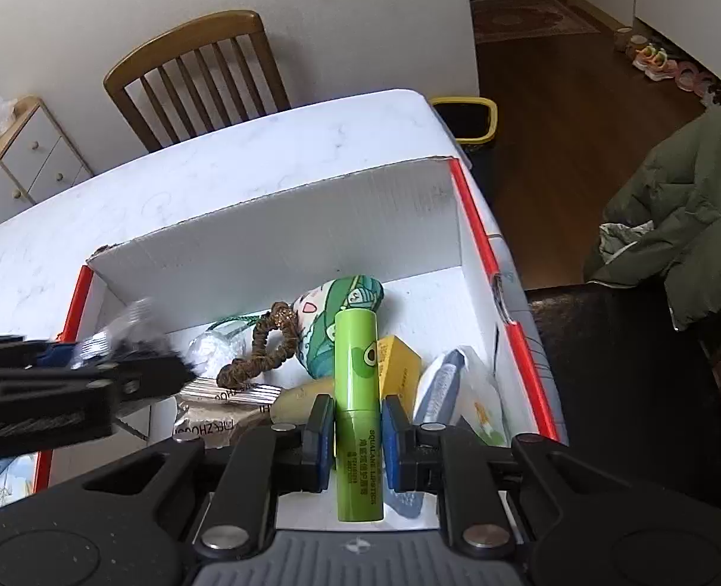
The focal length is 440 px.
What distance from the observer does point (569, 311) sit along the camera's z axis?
0.633 m

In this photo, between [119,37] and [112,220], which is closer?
[112,220]

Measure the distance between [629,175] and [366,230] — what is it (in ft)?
4.757

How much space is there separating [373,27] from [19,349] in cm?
119.7

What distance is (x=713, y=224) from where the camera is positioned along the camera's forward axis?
421 millimetres

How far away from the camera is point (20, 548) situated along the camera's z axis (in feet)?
0.135

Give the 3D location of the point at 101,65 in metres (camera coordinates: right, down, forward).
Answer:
(-0.742, -0.657, 1.002)

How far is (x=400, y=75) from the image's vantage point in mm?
1211

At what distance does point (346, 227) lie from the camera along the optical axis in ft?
0.994

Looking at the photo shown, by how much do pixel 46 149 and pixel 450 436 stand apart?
1435 mm

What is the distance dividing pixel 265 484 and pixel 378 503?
0.071 metres

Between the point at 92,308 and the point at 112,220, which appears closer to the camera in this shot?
the point at 92,308

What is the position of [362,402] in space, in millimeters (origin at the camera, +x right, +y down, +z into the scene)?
(1, 34, 136)

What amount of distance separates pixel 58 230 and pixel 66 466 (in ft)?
1.509

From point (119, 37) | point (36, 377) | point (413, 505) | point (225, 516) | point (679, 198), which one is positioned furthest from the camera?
point (119, 37)

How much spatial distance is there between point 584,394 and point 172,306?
52.8 centimetres

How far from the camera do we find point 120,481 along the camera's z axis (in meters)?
0.070

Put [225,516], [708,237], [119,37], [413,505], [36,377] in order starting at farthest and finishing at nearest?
[119,37]
[708,237]
[413,505]
[36,377]
[225,516]

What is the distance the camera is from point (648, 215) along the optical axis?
22.02 inches

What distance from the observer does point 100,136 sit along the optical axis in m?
1.188

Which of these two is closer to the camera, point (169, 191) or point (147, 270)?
point (147, 270)

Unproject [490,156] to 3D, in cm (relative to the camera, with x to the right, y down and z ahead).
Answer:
(41.9, -43.9, 134.5)

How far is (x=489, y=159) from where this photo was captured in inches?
53.30
